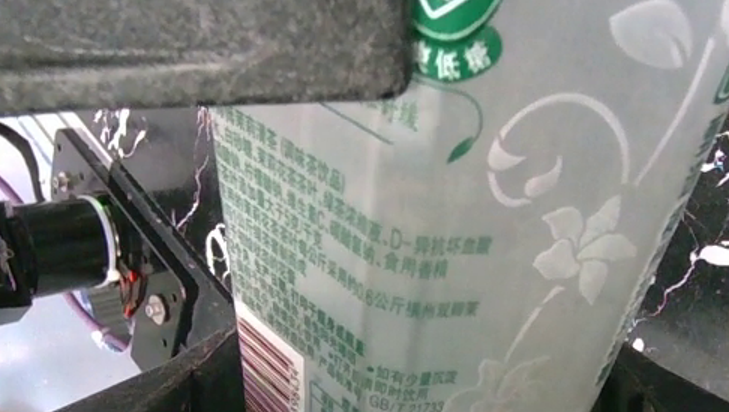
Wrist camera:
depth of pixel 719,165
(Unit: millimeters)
180
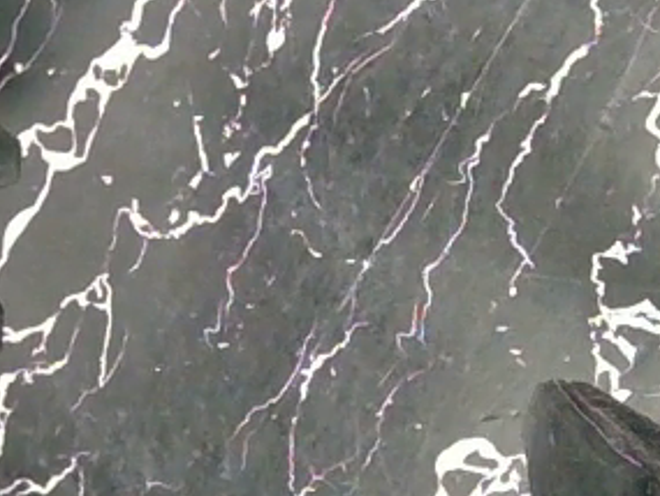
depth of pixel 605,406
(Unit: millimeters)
128
